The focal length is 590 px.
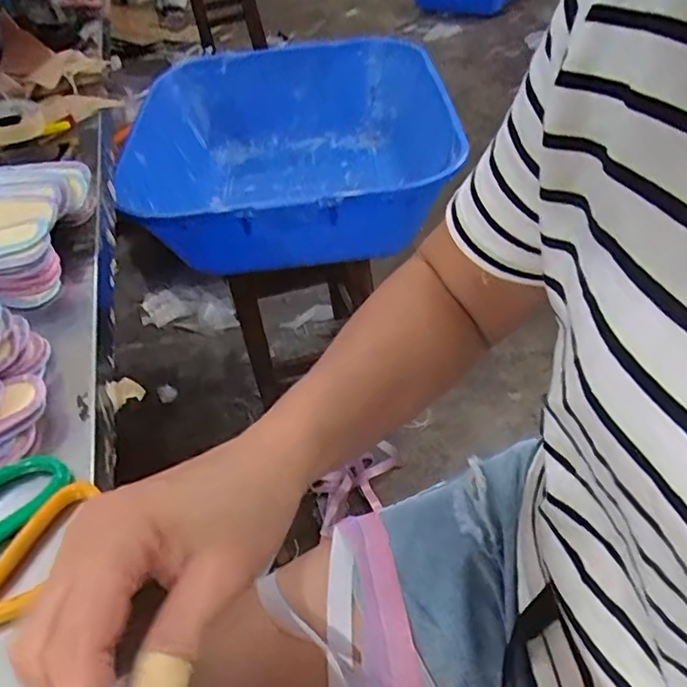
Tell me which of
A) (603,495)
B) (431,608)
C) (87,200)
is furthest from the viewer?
(87,200)

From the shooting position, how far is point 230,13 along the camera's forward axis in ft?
7.74

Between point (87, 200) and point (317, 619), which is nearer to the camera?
point (317, 619)

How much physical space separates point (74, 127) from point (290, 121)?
0.56 m

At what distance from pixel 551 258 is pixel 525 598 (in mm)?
230

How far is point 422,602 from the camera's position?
1.333 feet

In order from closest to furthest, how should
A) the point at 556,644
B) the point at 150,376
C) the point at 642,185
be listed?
1. the point at 642,185
2. the point at 556,644
3. the point at 150,376

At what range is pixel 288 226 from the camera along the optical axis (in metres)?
0.80

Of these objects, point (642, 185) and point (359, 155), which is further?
point (359, 155)

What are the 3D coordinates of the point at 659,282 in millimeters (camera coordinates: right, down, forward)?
(109, -21, 202)

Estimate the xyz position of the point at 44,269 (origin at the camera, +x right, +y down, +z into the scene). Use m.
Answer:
(-0.259, -0.064, 0.511)

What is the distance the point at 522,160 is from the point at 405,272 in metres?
0.12

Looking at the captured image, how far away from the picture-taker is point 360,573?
0.43 metres

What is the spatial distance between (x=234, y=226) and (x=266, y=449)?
0.56 m

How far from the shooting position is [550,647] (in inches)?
12.43

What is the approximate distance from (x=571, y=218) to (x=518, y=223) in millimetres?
43

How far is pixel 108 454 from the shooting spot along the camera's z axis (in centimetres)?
42.3

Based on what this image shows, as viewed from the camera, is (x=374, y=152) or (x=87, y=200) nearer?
(x=87, y=200)

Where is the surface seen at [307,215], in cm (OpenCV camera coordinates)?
(-4.9, -17.3, 79.3)

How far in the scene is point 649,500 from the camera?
0.681 feet

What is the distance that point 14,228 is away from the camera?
0.52 meters

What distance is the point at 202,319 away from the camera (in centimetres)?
154.9

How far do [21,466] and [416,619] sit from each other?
0.28 meters
